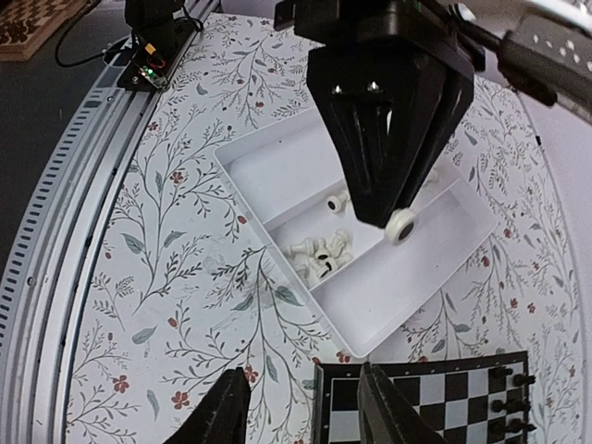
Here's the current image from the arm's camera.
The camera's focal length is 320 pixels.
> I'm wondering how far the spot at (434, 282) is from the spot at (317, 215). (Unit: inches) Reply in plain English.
The spot at (434, 282) lies at a distance from the spot at (317, 215) of about 6.3 inches.
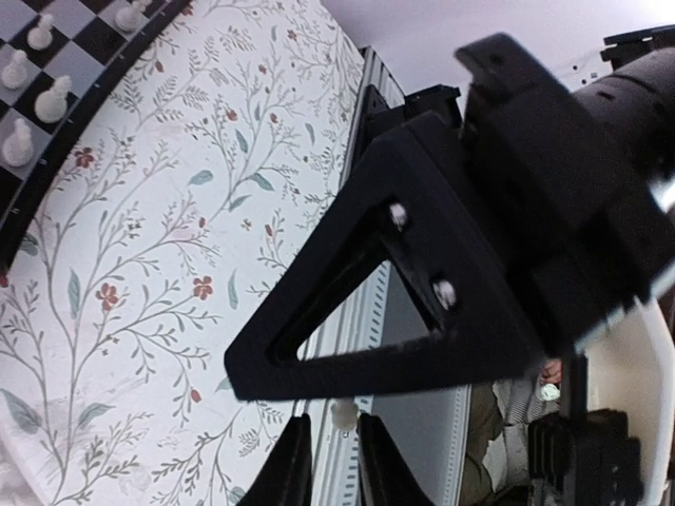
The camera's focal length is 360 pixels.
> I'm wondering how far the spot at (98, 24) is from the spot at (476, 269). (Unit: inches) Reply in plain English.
The spot at (98, 24) lies at a distance from the spot at (476, 269) of about 10.5 inches.
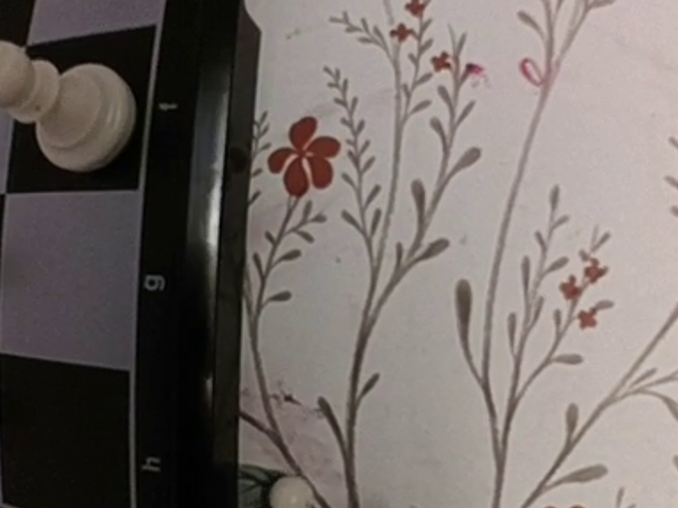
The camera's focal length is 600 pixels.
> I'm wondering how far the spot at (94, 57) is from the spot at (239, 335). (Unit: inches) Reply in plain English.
The spot at (94, 57) lies at a distance from the spot at (239, 335) of about 2.4 inches.
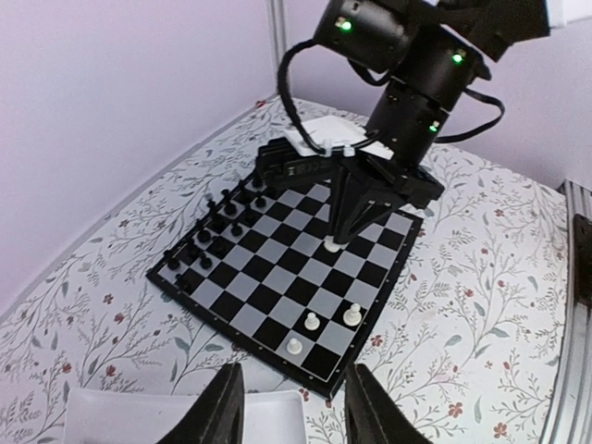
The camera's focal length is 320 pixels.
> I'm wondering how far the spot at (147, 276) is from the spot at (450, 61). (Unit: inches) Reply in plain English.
The spot at (147, 276) lies at a distance from the spot at (450, 61) of about 16.3 inches.
